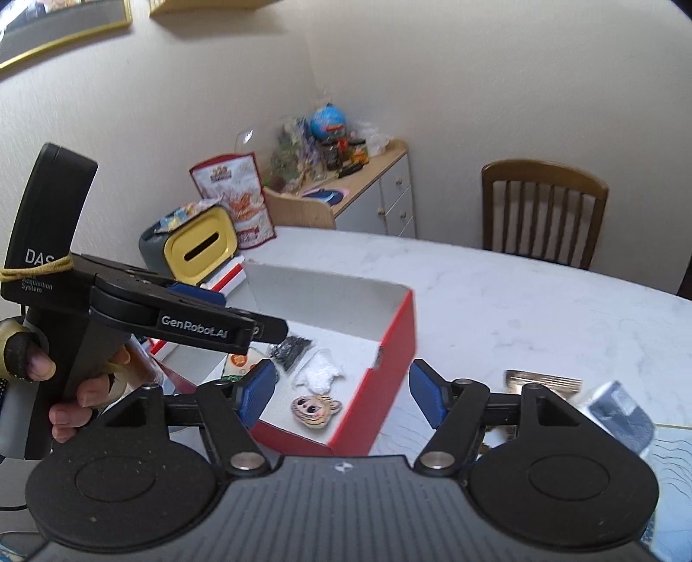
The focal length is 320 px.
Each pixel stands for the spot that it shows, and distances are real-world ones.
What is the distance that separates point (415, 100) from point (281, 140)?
0.494 meters

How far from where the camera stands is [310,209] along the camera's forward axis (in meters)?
0.754

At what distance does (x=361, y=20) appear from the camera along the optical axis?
84.8cm

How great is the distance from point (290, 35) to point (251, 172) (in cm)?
71.5

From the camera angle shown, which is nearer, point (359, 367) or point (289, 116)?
point (359, 367)

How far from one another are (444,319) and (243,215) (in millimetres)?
495

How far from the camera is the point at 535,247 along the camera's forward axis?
1.031 m

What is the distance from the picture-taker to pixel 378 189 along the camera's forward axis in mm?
946

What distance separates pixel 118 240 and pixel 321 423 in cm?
60.7

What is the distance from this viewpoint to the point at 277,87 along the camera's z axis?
91.8 cm

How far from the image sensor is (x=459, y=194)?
1.144 m

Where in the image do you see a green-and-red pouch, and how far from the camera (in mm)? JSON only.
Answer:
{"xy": [238, 365], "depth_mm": 389}

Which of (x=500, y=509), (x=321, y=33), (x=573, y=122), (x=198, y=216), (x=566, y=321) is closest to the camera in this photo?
(x=500, y=509)

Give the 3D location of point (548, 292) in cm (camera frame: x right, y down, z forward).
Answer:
(33.5, 0.2, 46.0)

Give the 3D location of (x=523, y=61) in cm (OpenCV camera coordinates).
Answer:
(56.3, -72.5, 71.4)

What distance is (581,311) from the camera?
0.410m

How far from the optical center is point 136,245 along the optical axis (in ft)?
2.087

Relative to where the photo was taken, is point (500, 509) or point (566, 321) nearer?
point (500, 509)
